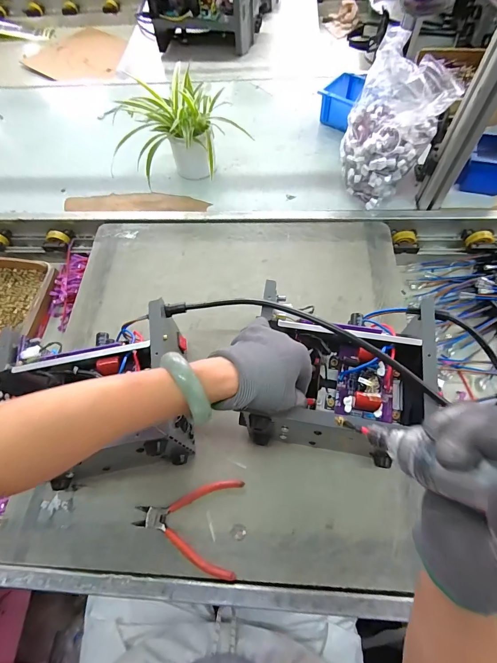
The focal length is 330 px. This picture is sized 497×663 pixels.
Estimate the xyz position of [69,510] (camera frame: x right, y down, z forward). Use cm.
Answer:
(-25.0, 24.9, 46.3)

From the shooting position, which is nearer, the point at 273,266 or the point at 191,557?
the point at 191,557

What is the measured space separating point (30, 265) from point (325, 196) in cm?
64.6

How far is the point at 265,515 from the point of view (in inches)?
17.72

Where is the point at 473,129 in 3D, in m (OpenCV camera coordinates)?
(0.351, -0.315, 0.518)

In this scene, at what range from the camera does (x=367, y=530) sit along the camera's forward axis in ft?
1.405

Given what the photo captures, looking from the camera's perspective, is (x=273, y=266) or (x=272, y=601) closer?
(x=272, y=601)

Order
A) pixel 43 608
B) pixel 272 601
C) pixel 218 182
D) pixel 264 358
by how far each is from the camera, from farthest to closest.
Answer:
1. pixel 43 608
2. pixel 218 182
3. pixel 272 601
4. pixel 264 358

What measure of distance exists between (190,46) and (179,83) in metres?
0.511

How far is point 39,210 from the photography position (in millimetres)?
713

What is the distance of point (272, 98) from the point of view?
0.860m

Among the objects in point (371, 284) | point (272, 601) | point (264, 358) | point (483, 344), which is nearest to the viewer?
point (264, 358)

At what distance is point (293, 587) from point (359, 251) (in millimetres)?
542

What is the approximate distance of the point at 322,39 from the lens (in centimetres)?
102.7

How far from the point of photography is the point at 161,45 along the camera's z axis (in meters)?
0.995

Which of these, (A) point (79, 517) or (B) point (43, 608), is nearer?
(A) point (79, 517)

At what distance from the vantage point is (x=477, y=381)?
23.07 inches

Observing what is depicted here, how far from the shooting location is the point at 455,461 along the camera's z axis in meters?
0.191

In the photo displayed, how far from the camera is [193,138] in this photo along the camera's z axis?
638 mm

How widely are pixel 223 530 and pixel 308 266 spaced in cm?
45.0

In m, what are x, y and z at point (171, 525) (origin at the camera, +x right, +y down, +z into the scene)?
(-0.102, 0.257, 0.439)

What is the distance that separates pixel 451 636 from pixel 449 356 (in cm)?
46.3

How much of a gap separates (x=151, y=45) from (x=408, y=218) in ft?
3.160
